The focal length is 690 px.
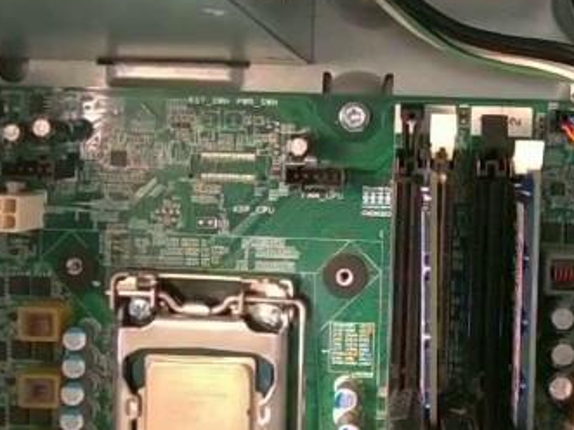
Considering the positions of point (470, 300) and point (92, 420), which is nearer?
point (470, 300)

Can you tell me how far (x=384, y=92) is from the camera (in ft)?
0.621

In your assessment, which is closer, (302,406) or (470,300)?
(470,300)

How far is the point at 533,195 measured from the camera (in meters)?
0.151

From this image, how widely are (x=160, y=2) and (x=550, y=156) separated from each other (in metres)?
0.111

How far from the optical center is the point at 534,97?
17.6 centimetres

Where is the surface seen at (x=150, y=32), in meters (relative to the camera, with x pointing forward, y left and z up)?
(0.147, 0.029, 0.039)

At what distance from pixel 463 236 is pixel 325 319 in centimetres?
4.5

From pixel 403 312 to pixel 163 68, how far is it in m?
0.095

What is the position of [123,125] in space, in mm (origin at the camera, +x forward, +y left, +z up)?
(196, 44, 25)

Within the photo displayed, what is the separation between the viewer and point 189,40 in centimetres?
15.6

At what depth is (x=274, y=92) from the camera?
0.188m

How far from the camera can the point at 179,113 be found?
0.634ft

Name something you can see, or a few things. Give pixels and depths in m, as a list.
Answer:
- glossy green motherboard (236, 177): 0.191 m
- dull silver metal lid (196, 411): 0.194 m

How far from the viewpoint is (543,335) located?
0.172 meters

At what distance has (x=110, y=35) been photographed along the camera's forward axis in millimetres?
157

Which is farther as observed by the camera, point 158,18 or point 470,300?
point 470,300

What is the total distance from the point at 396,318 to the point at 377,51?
73mm
